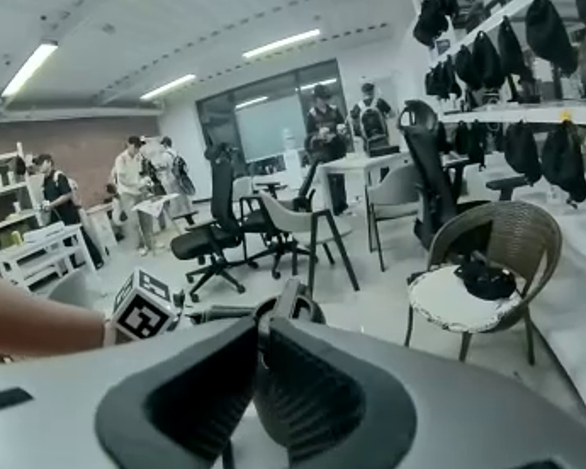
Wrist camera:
Q1. From this vantage point, how far off is the spot at pixel (401,174) (feet)?
A1. 5.1 feet

Q2. which is nearer, the spot at pixel (128,180) or the spot at pixel (352,257)
A2. The spot at pixel (352,257)

Q3. Answer this for the image: the spot at pixel (146,288) closer to the camera than the spot at pixel (36,214)? Return a boolean.
A3. True

Q4. How far does the spot at pixel (82,109) lie from the point of view of this shot (feet)?
A4. 10.5 feet

Q5. Estimate depth: the spot at pixel (250,109). Report lengths in feet.
A5. 14.0 feet

Q6. Could you work out the distance between the spot at pixel (401,174) and the spot at pixel (36,214) (feet)?
A6. 14.2 feet

